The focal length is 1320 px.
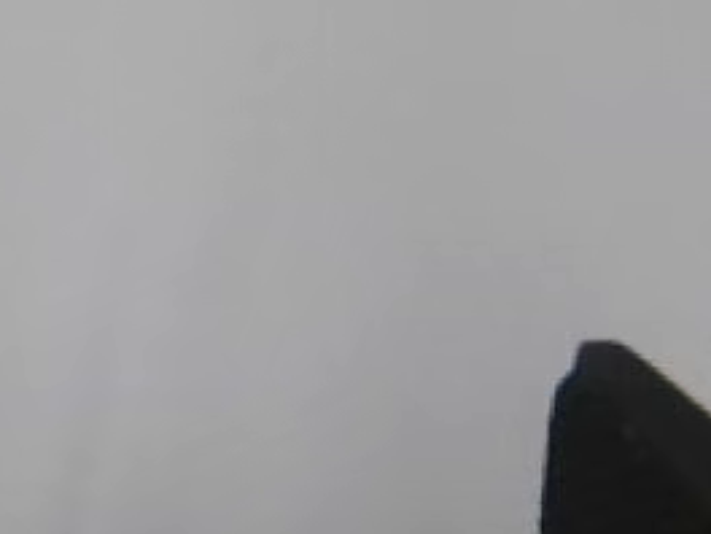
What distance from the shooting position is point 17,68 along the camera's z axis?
16.03 inches

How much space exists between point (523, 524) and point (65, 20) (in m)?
0.208

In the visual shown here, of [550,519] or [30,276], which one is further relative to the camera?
[30,276]

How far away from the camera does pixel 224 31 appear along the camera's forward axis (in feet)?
1.373

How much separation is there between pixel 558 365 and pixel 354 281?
0.196 ft

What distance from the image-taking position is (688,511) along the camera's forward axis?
9.3cm

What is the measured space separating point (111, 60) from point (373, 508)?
161mm

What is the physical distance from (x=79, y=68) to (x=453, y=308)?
13.9cm

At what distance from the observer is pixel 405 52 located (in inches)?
16.46

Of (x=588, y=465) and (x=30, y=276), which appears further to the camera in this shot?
(x=30, y=276)

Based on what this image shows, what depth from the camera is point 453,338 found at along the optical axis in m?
0.374

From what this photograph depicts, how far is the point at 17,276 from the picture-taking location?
0.375 meters

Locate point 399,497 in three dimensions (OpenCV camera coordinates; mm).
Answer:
(11, 59, 353)

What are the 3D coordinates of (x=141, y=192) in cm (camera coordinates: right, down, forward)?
(-6.4, -2.2, 39.0)

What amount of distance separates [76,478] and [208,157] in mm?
103

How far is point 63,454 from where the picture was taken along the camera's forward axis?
353 mm

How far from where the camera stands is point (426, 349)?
372 mm

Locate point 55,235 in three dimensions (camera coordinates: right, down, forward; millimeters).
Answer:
(-88, -9, 382)

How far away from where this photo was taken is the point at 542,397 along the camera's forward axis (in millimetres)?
368
